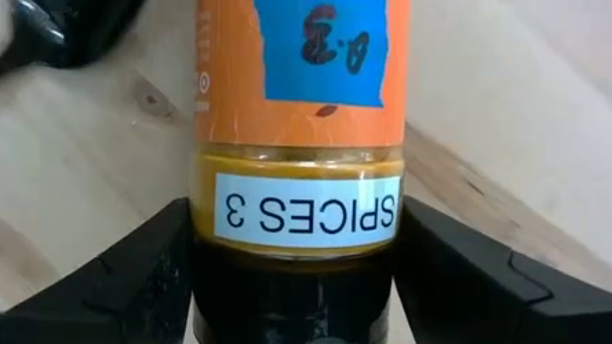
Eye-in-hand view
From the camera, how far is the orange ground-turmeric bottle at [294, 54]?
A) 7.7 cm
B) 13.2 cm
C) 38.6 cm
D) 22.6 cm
A
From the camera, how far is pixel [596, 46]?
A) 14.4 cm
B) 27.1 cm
A
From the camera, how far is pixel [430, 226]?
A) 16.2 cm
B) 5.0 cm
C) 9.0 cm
C
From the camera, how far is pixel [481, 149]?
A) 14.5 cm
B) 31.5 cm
A
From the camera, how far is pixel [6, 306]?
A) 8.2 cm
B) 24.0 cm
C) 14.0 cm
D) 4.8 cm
C
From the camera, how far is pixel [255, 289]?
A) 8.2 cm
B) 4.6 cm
A
